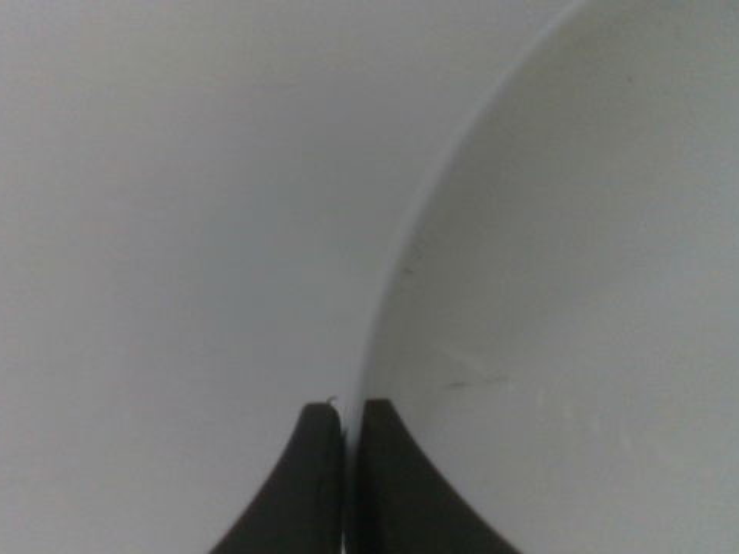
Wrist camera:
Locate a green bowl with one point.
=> Green bowl not found.
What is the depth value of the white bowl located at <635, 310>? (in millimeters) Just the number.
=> 150
